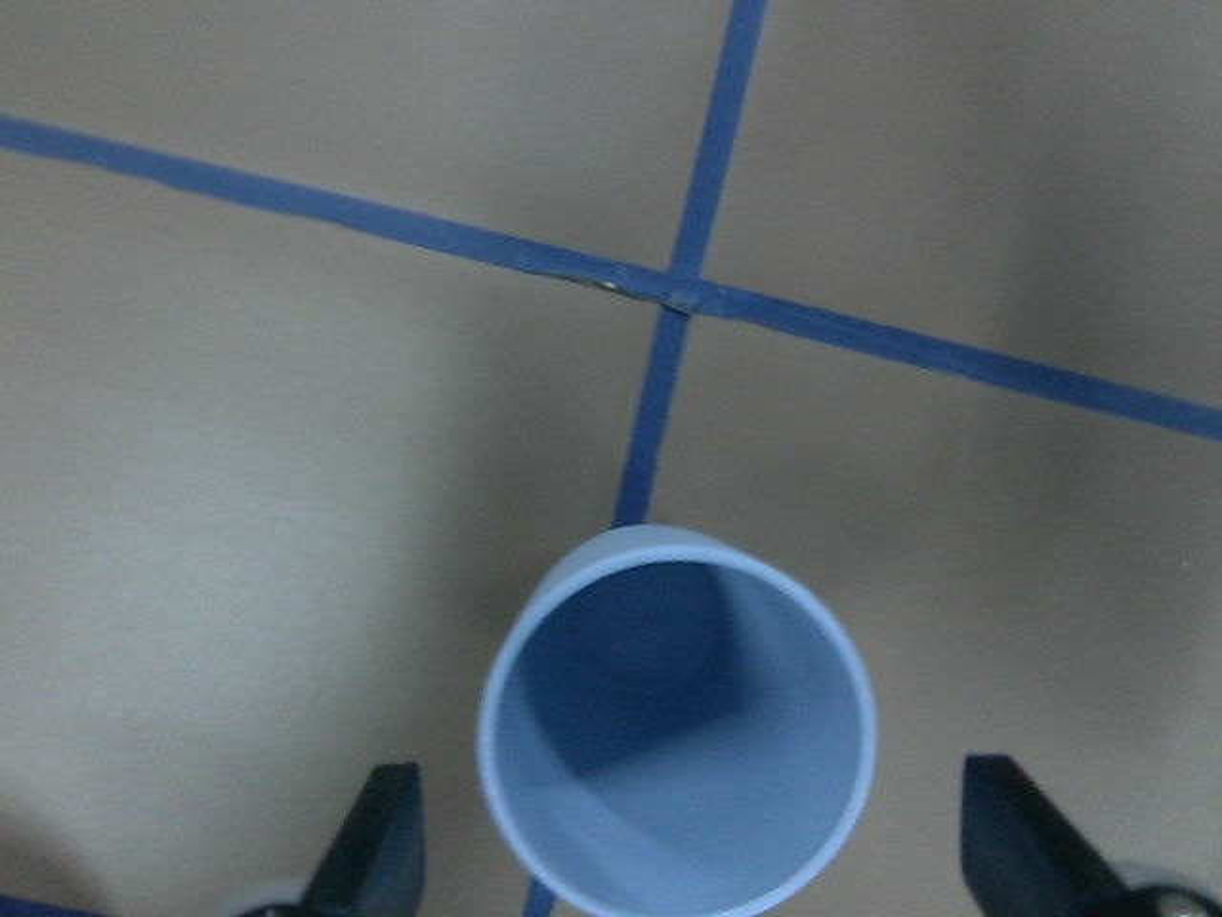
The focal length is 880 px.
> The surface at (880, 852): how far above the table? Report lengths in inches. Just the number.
0.0
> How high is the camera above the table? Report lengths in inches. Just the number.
11.5
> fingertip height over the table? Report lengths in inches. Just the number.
5.5
